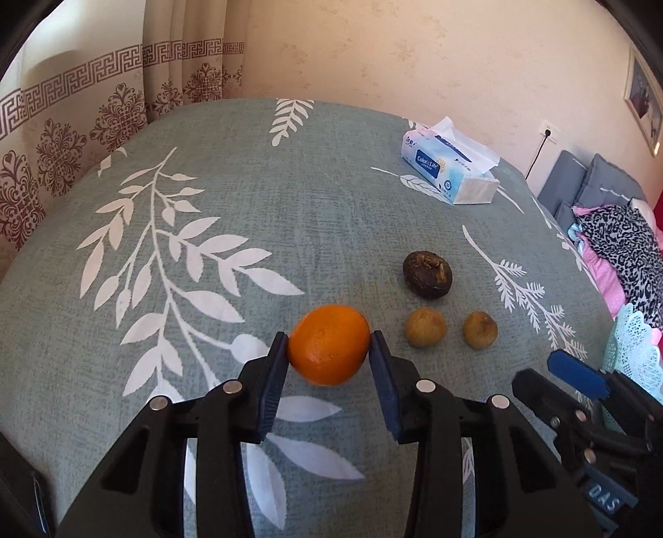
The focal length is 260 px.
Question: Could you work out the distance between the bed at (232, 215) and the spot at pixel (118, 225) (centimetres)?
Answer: About 11.2 centimeters.

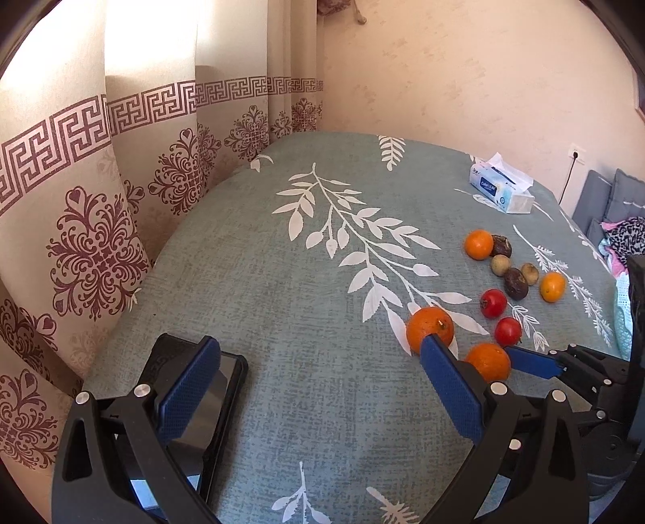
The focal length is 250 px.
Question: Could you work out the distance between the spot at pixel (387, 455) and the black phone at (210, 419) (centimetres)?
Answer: About 11.3 centimeters.

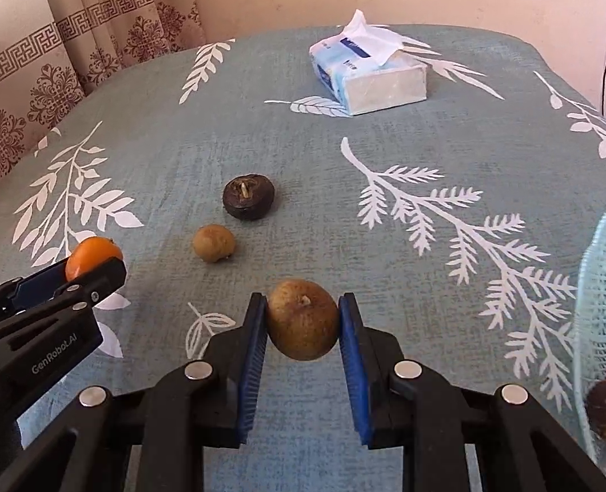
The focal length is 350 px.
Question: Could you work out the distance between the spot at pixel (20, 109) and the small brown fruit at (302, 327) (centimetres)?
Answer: About 67.3 centimeters.

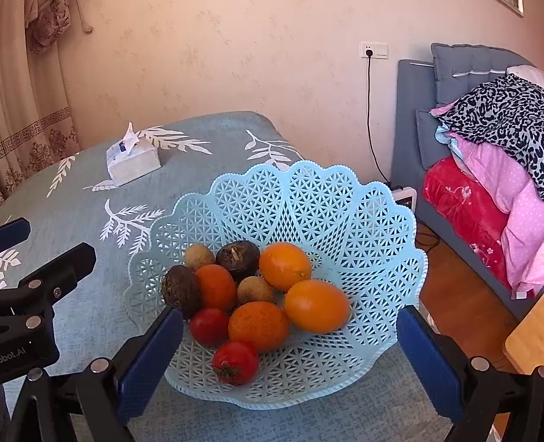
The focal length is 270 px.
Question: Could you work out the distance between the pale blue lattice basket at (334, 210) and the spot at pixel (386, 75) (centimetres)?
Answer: About 139.0 centimeters.

